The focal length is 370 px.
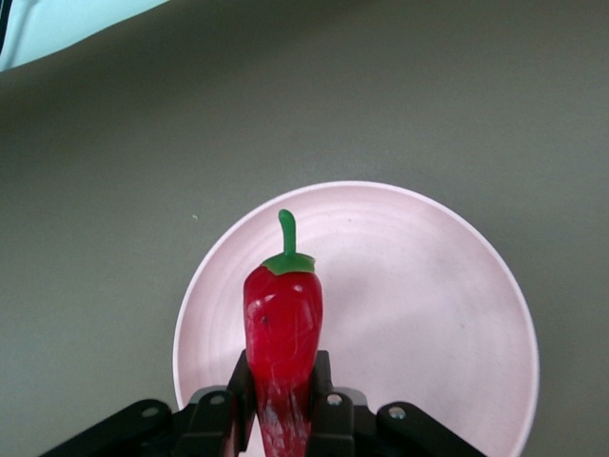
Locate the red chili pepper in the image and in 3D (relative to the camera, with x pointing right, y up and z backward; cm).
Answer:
(283, 329), at (-0.8, -3.2, -12.2)

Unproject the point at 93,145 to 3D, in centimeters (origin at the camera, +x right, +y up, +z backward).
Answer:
(-14.5, 5.9, -24.8)

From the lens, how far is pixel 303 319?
0.12 metres

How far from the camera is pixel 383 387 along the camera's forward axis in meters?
0.22

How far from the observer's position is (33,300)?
243mm

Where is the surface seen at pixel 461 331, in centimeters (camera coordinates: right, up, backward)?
(9.1, -5.8, -21.5)

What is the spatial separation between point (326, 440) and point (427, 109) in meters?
0.20

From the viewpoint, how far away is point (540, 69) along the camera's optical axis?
0.23 meters

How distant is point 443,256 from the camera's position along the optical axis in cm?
21.5

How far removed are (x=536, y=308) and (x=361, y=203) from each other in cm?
12.3

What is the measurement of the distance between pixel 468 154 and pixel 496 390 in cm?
13.9

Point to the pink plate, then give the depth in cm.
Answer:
(427, 315), 21.9 cm

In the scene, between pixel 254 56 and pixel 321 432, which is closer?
pixel 321 432

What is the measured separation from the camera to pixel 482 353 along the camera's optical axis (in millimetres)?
210

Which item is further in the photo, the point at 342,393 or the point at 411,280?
the point at 411,280

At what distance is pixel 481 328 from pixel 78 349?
25.2cm

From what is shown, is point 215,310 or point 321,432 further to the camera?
point 215,310

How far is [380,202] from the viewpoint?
214mm

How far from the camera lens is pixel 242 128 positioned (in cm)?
24.1
